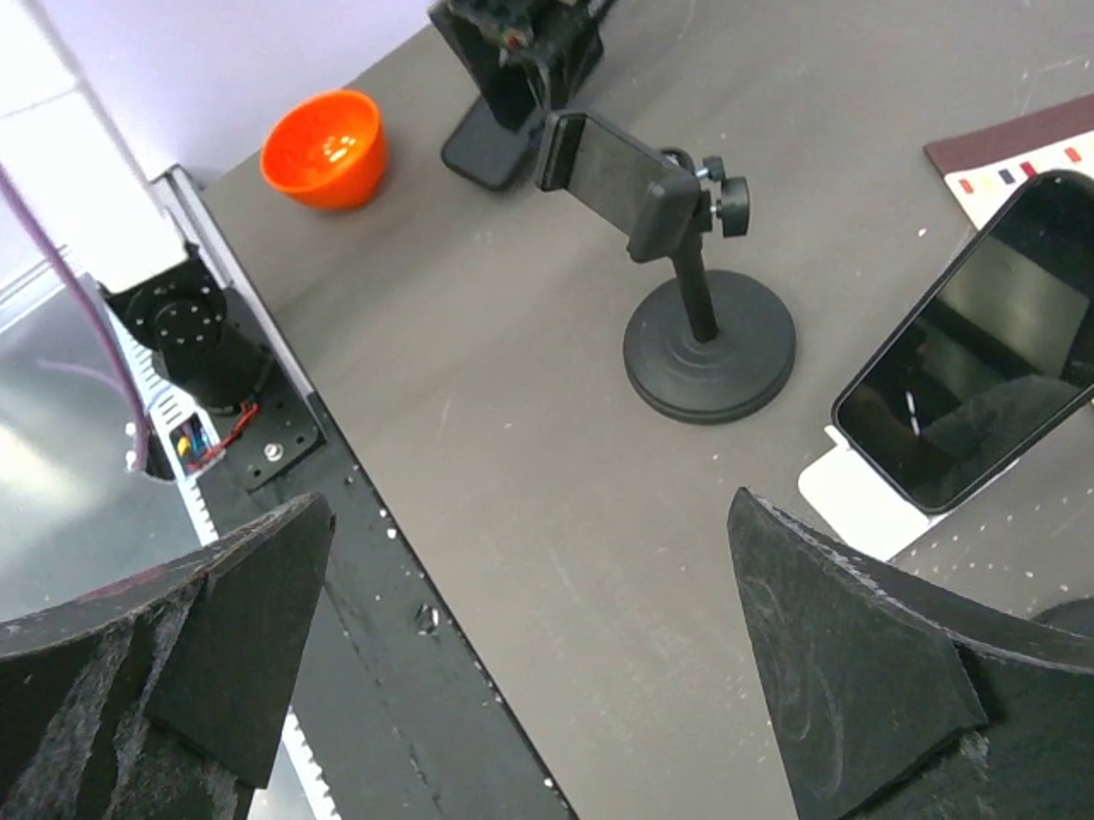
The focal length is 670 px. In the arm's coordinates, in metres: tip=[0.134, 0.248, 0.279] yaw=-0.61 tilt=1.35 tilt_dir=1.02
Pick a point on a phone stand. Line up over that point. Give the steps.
Phone stand: pixel (711, 340)
Spot straight below the gripper: (654, 658)
Gap right in the picture ≈ 0.054 m
Gap up in the picture ≈ 0.190 m
Picture right, in the arm's axes = (cos(yaw), sin(yaw)) = (cos(-0.61), sin(-0.61)) = (0.820, -0.573)
Picture up, in the arm's axes = (-sin(yaw), cos(yaw)) = (0.573, 0.820)
Move = gap right · picture right + gap up · picture up = 0.054 · (0.820, -0.573) + 0.190 · (0.573, 0.820) = (0.153, 0.125) m
Target = tip + move = (0.134, 0.248) + (0.153, 0.125) = (0.287, 0.373) m
Length of the move = √(0.153² + 0.125²) = 0.198 m
Already lined up (within 0.02 m)? 0.198 ≥ 0.02, so no
